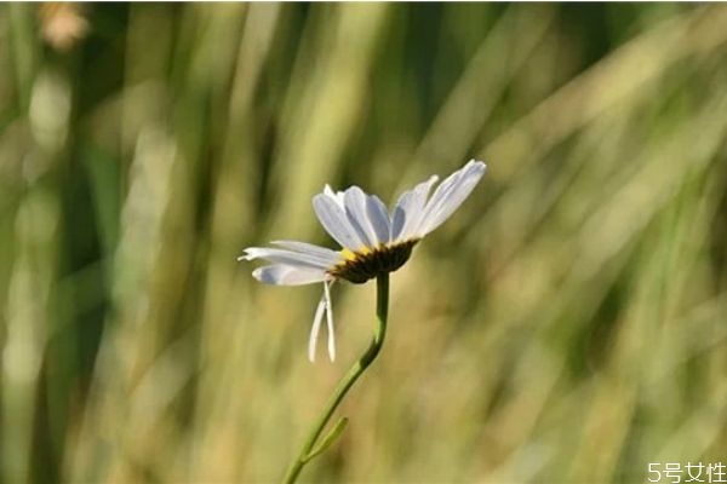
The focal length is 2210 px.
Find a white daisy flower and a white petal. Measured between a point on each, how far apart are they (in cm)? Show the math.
White daisy flower: at (361, 240), depth ≈ 38.6 cm
White petal: at (286, 257), depth ≈ 37.4 cm
Offset in the image plane ≈ 1.3 cm
Depth offset = 38.6 − 37.4 = 1.2 cm
Total distance = √(offset in the image plane² + depth offset²) = √(1.3² + 1.2²) = 1.8 cm
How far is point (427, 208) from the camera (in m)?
0.38
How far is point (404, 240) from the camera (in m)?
0.39
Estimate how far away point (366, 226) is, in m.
0.38
